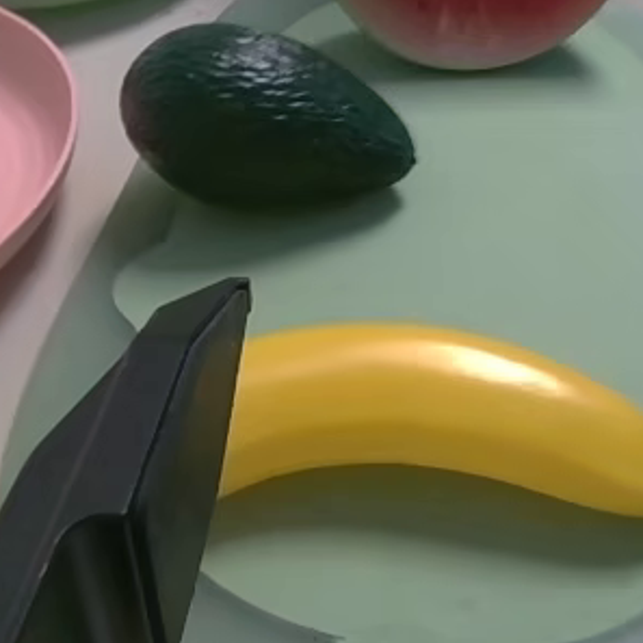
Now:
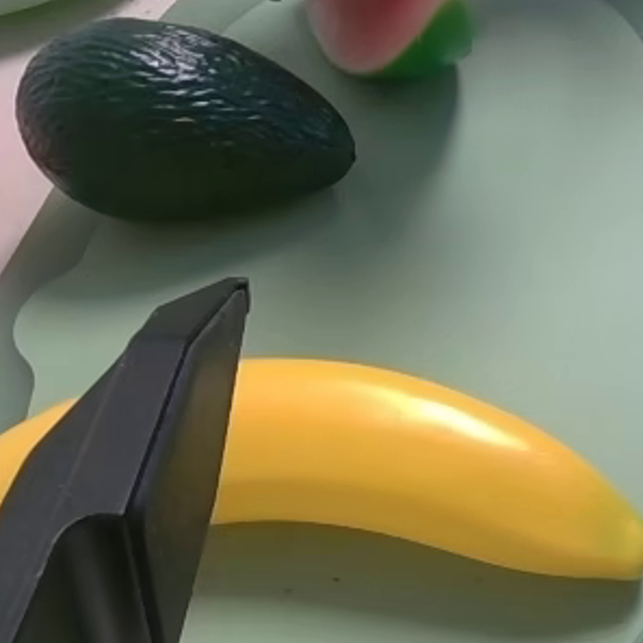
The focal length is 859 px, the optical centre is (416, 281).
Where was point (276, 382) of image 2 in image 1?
[391, 343]
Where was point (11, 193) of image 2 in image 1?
[93, 173]
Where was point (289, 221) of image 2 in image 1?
[352, 213]
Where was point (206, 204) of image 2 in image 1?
[287, 193]
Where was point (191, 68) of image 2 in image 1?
[289, 72]
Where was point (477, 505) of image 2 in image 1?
[560, 450]
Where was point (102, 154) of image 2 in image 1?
[207, 143]
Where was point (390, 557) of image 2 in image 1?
[470, 497]
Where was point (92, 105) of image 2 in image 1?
[203, 98]
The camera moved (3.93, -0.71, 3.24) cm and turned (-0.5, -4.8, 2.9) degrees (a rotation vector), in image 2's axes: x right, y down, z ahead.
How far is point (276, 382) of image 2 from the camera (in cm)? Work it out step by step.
Match in image 1: (391, 343)
Lens distortion: small
With the camera's turn undone = (391, 343) rotated by (0.5, 4.8, -2.9) degrees = (466, 335)
Shift in x = 466 - 276 = 190 px
Pixels from centre = 466 - 416 = 50 px
Depth = (focal length * move right - pixels from centre * move ahead) / shift = (859 * 3.93 - 50 * 3.24) / 190 = (3375.87 - 162) / 190 = 3213.87 / 190 = 16.9 cm
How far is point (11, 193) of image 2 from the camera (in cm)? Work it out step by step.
Match in image 1: (93, 173)
Lens distortion: small
With the camera's turn undone = (93, 173) rotated by (0.5, 4.8, -2.9) degrees = (167, 183)
Shift in x = 167 - 11 = 156 px
Pixels from centre = 167 - 416 = -249 px
Depth = (focal length * move right - pixels from centre * move ahead) / shift = (859 * 3.93 - (-249) * 3.24) / 156 = (3375.87 - (-806.76)) / 156 = 4182.63 / 156 = 26.8 cm
